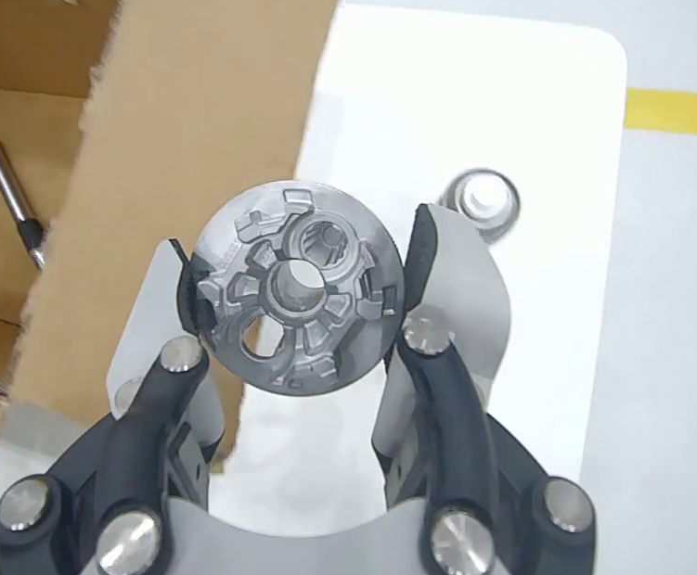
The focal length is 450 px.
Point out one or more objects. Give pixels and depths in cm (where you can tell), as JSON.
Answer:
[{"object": "round grey metal disc", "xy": [297, 298]}, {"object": "single slim metal rod", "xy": [8, 196], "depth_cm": 37.0}, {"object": "white worktop", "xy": [524, 102], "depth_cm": 35.0}]

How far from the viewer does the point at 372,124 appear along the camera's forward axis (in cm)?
36.1

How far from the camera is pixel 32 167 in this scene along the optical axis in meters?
0.38

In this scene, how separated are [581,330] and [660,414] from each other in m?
0.65

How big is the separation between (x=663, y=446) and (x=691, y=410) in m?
0.08

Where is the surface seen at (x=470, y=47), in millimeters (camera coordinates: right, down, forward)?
(101, -195, 356)

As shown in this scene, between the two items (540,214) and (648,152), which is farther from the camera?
(648,152)

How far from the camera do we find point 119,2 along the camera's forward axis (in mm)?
243

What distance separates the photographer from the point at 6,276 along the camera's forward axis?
37.3 cm

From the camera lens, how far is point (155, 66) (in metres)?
0.23

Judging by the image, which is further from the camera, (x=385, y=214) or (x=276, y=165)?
(x=385, y=214)

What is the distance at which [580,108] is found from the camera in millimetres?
347

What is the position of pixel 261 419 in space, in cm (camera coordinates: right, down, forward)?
(-6.8, 10.3, 35.4)

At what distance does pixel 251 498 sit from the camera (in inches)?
13.77

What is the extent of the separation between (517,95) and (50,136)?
418 millimetres

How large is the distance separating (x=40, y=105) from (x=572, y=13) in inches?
42.56

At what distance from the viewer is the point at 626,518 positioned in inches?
32.34

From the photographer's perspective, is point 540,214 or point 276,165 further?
point 540,214
